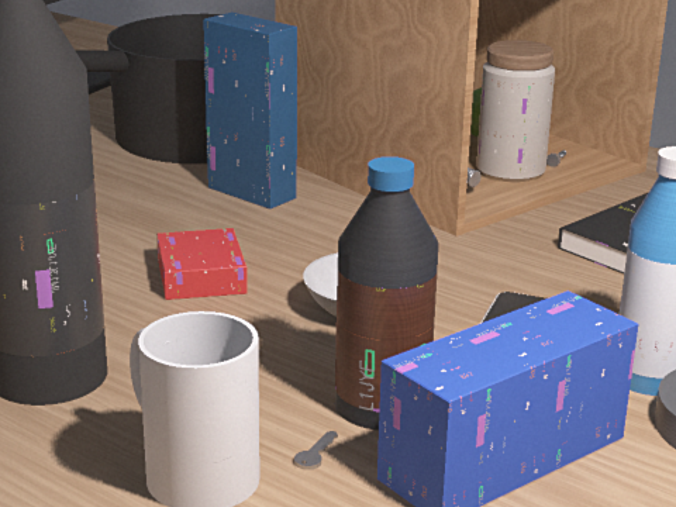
Q: Does the jar at (516, 110) fall at a range of less than 2 m from the camera? Answer yes or no.
A: Yes.
Q: Tell me the distance from the camera to the surface at (78, 127).
A: Around 0.84 m.
Q: What's the z-distance of the key at (313, 454) from the camera?
A: Around 0.84 m.
Q: For the surface at (559, 189) and the surface at (100, 83), whose distance to the camera is larger?
A: The surface at (100, 83).
Q: Find the depth of the surface at (428, 72).
A: Around 1.16 m.
